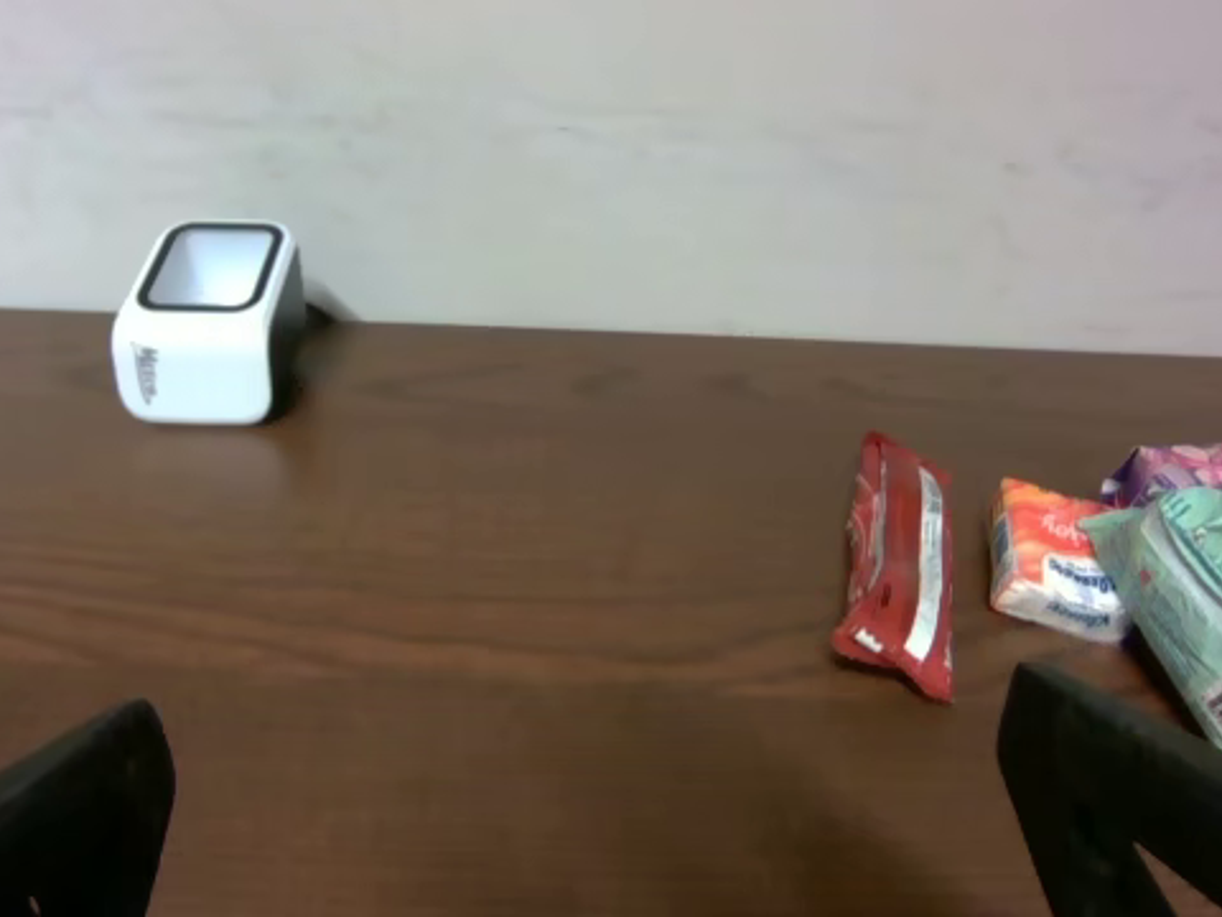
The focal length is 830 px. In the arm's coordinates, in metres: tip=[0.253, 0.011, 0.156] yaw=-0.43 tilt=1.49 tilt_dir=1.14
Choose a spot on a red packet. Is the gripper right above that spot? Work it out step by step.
Red packet: pixel (889, 635)
Where the gripper would land: below the picture
Offset right in the picture ≈ 0.129 m
Offset up in the picture ≈ 0.181 m
Picture right, in the arm's axes = (cos(yaw), sin(yaw)) = (cos(-0.43), sin(-0.43)) = (0.909, -0.417)
Picture up, in the arm's axes = (-sin(yaw), cos(yaw)) = (0.417, 0.909)
Move = offset right × picture right + offset up × picture up = 0.129 × (0.909, -0.417) + 0.181 × (0.417, 0.909) = (0.193, 0.111) m
Target = tip + move = (0.253, 0.011) + (0.193, 0.111) = (0.446, 0.122) m
Length of the move = √(0.193² + 0.111²) = 0.223 m
Lined up (within 0.02 m)? 0.223 ≥ 0.02, so no
